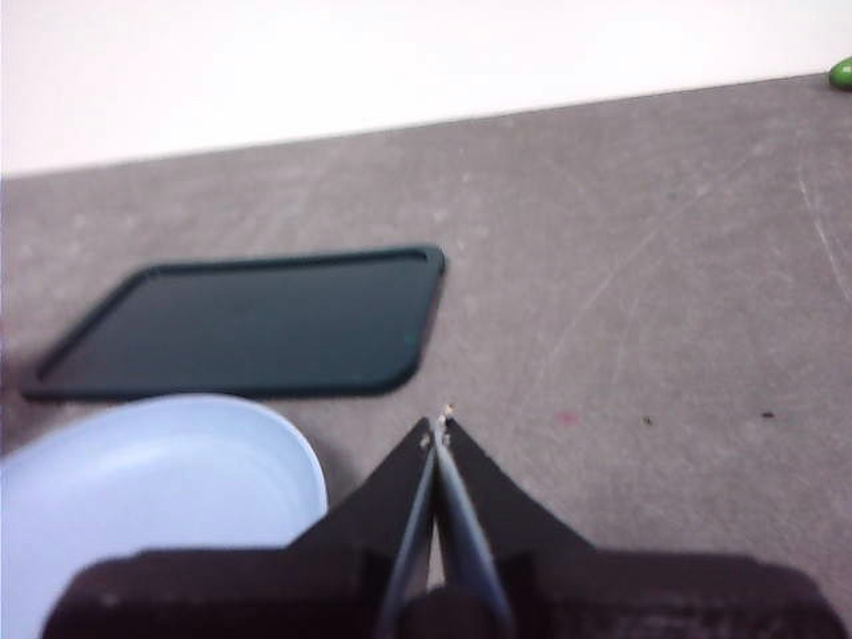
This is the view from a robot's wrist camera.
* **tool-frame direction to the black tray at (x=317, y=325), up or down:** down
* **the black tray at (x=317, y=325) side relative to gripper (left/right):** left
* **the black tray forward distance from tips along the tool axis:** 25.1cm
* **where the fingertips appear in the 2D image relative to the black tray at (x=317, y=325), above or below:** below
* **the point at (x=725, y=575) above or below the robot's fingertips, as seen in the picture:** below
